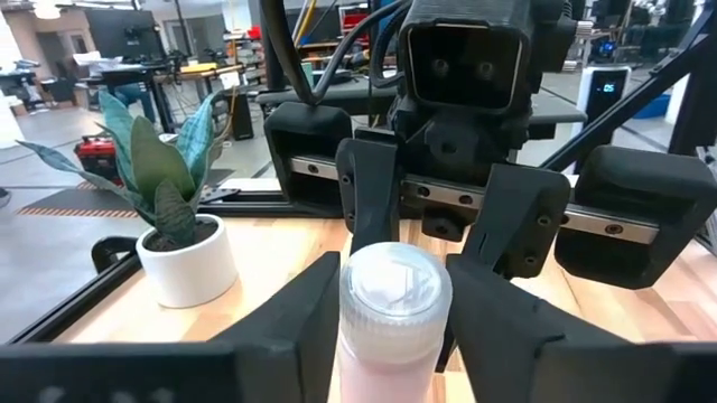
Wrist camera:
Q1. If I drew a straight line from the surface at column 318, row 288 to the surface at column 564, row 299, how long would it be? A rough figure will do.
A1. 38 centimetres.

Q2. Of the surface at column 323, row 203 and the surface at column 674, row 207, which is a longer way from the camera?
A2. The surface at column 323, row 203.

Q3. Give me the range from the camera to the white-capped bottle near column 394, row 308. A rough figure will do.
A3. 10 centimetres.

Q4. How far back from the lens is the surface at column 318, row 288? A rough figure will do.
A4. 8 centimetres.

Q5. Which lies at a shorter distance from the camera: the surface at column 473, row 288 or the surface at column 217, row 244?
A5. The surface at column 473, row 288.

